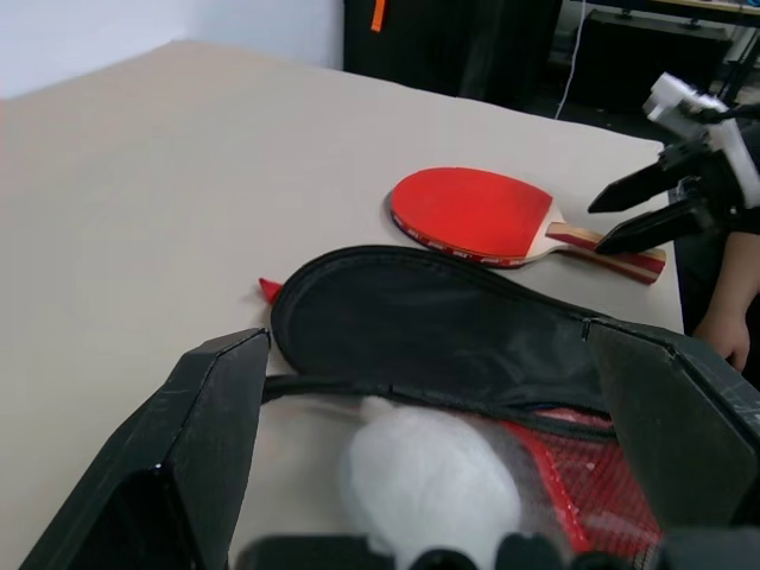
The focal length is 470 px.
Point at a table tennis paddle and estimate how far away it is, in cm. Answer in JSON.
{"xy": [481, 216], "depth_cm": 38.5}
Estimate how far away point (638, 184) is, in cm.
37.2
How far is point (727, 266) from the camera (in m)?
0.729
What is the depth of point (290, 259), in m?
0.348
